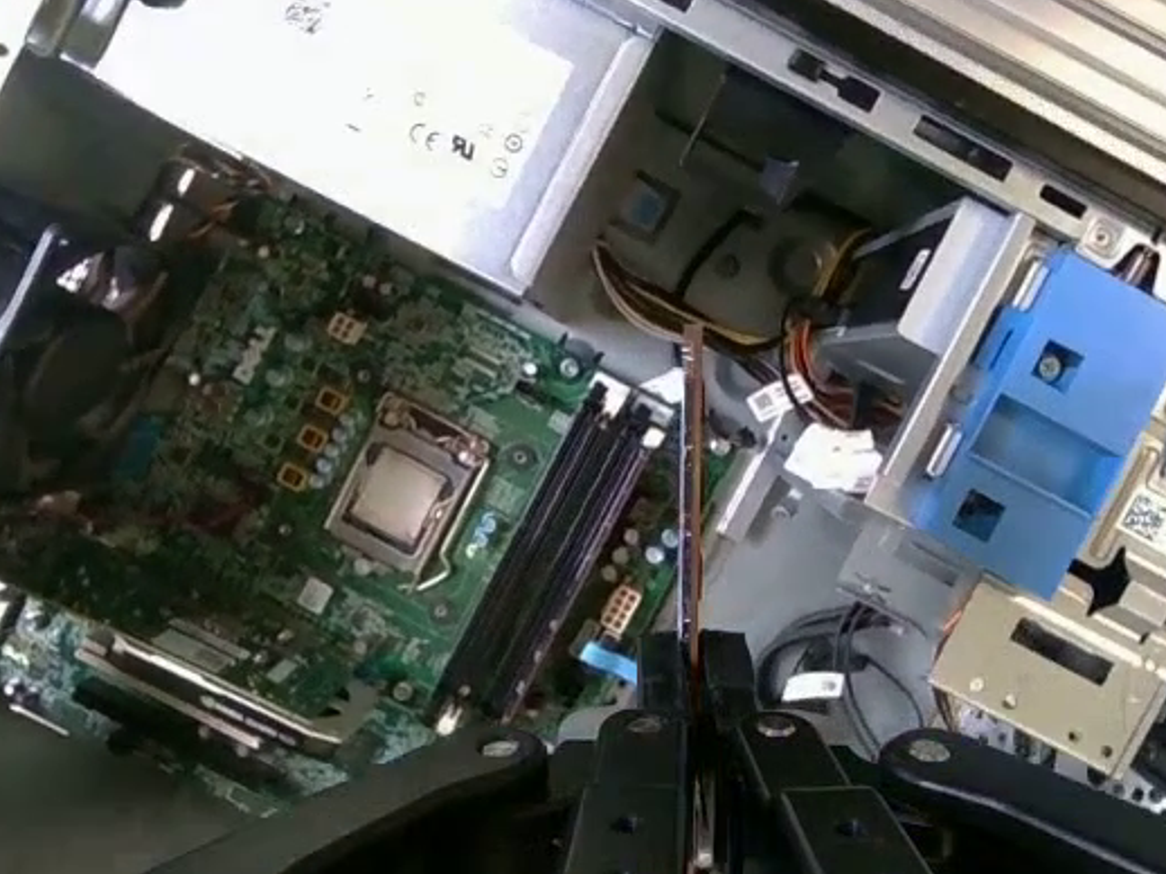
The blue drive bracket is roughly 4.6 cm across.
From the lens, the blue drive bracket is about 23.3 cm away.
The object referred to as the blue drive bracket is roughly 8.2 cm long.
